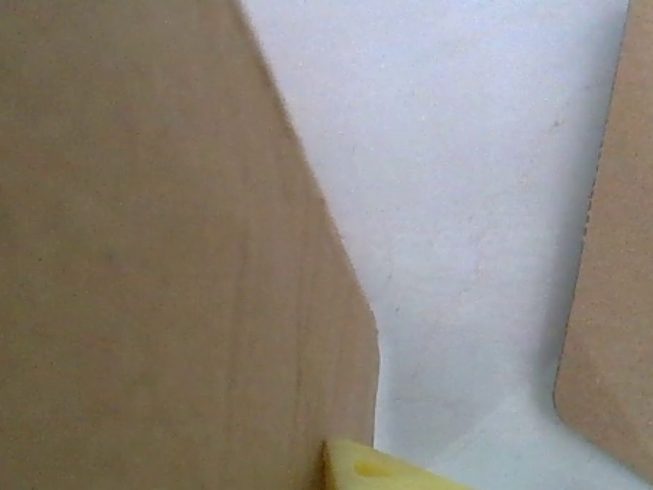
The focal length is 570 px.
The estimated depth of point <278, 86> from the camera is 180 mm.
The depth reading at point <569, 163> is 159 mm.
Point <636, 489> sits 140 mm from the camera.
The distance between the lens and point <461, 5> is 174 mm.
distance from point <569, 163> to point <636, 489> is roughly 84 mm
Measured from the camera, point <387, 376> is 156 mm away.
